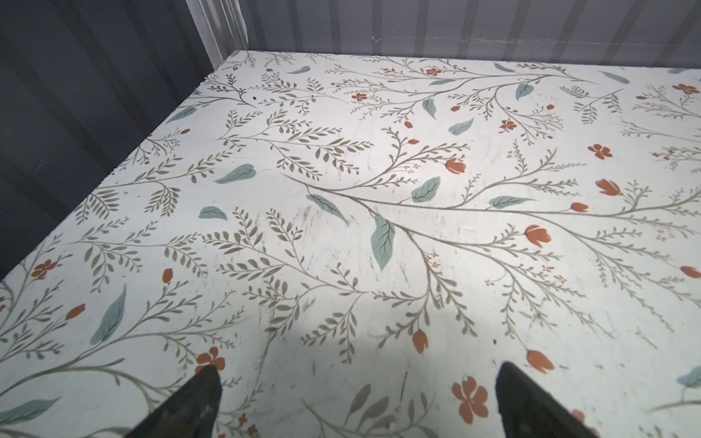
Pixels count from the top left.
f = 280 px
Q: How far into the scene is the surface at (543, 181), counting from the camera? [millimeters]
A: 203mm
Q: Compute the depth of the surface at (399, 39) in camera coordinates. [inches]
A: 14.7in
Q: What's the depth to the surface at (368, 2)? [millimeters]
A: 350mm
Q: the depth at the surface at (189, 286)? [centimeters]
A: 17.0cm
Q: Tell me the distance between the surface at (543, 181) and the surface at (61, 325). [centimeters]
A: 32.1cm
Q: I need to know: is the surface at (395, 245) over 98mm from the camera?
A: yep
